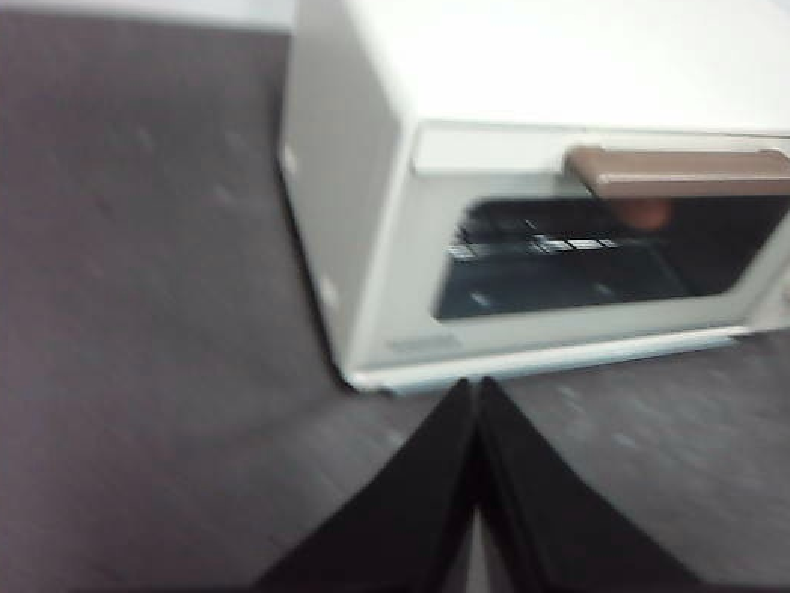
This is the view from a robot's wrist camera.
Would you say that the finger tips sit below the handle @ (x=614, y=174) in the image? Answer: yes
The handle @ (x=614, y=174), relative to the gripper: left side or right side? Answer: right
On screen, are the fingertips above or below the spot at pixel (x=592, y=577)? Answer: above
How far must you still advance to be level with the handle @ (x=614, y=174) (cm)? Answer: 18.6
